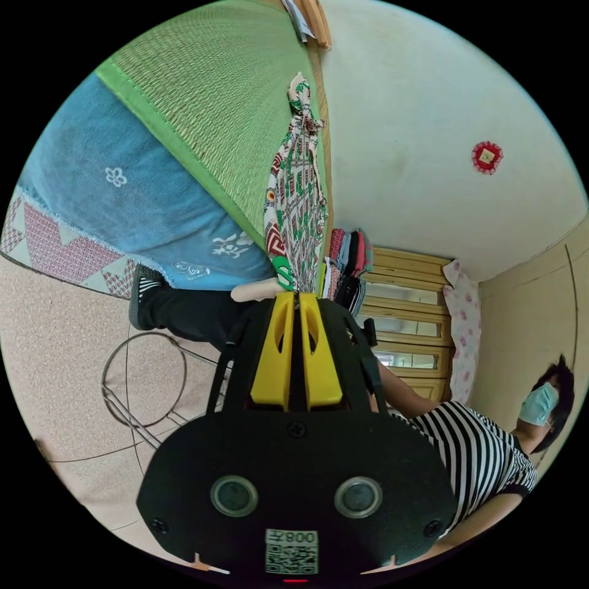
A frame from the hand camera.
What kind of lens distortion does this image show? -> It shows strong fisheye distortion, with a circular view surrounded by black corners.
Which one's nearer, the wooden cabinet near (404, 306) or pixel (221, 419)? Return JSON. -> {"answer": "pixel (221, 419)"}
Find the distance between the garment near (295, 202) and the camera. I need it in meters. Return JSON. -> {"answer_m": 0.37}
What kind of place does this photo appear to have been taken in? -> It appears to be a room inside a home, likely a bedroom.
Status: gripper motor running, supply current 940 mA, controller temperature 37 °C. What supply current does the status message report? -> The reported supply current is 940 mA.
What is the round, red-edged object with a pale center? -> It is a decoration hanging on the wall.
